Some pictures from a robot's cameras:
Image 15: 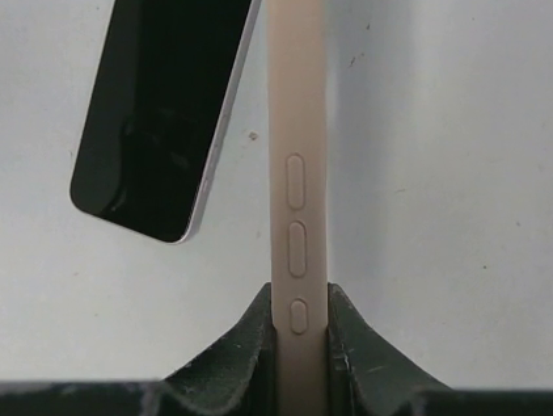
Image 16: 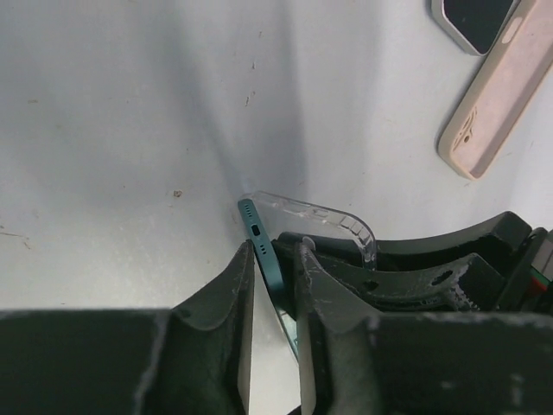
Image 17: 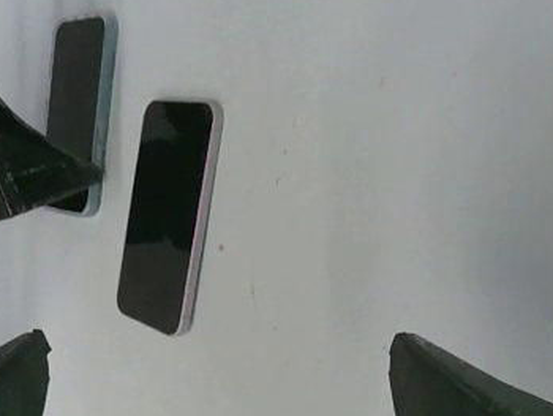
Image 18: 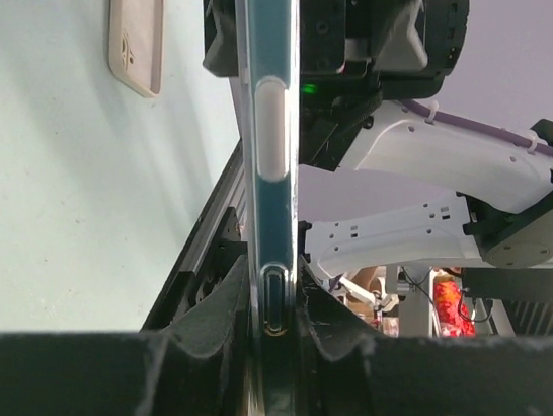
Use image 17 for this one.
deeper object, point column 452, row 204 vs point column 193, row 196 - point column 193, row 196
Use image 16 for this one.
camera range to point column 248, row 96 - 16.5 centimeters
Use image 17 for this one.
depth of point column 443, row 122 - 27.6 centimeters
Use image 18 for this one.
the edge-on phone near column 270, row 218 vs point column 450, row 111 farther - point column 450, row 111
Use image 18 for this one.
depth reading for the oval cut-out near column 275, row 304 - 9.9 centimeters
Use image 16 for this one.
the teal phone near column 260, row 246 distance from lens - 16.3 centimeters
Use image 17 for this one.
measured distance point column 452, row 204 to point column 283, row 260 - 9.7 centimeters
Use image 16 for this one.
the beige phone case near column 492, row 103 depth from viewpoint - 27.4 centimeters
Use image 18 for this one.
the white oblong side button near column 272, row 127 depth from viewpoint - 8.3 centimeters
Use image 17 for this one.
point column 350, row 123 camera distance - 30.9 centimeters
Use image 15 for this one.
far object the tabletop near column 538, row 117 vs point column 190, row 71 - point column 190, row 71
